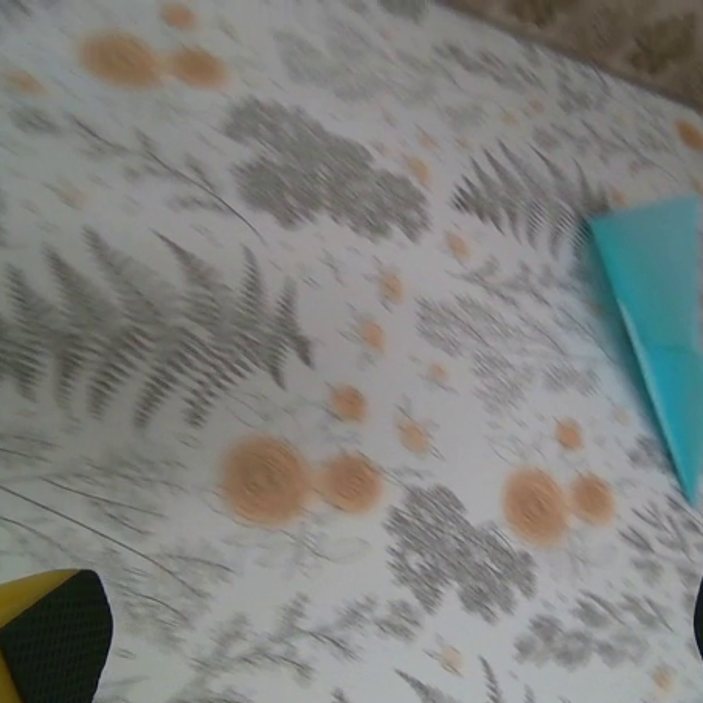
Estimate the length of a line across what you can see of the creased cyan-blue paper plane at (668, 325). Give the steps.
Actual size ≈ 17.9 cm
Edges: (642, 207), (701, 474)
Size in pixels = √((701 - 642)² + (474 - 207)²) = 273 px
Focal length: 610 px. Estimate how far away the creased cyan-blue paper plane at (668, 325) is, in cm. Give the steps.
Depth = focal length · actual size / size in pixels = 610 · 17.9 / 273 = 40.0 cm
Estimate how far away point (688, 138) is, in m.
0.566
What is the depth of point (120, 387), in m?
0.257
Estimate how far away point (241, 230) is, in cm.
31.4
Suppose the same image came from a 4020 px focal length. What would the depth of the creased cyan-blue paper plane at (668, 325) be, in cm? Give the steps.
Depth = focal length · actual size / size in pixels = 4020 · 17.9 / 273 = 263.6 cm
